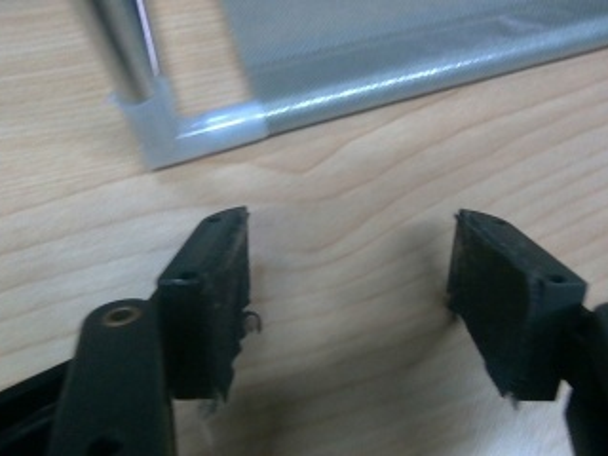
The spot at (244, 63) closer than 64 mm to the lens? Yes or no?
No
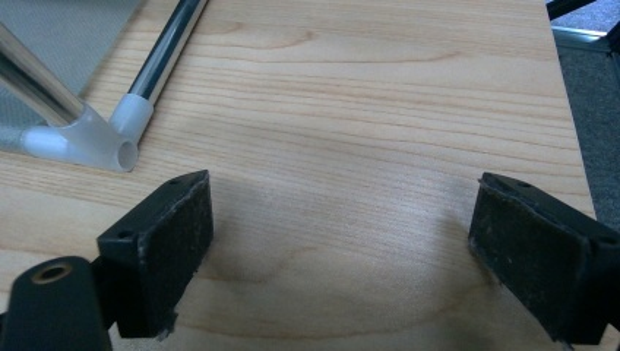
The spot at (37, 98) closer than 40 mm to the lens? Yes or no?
No
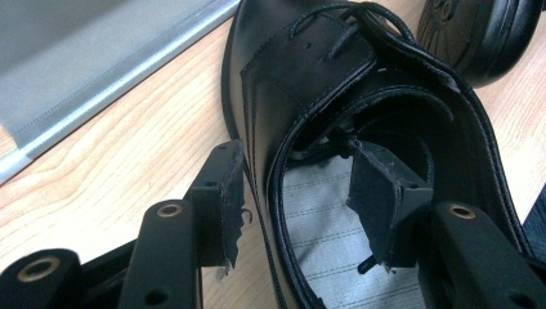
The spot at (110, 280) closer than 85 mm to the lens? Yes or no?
Yes
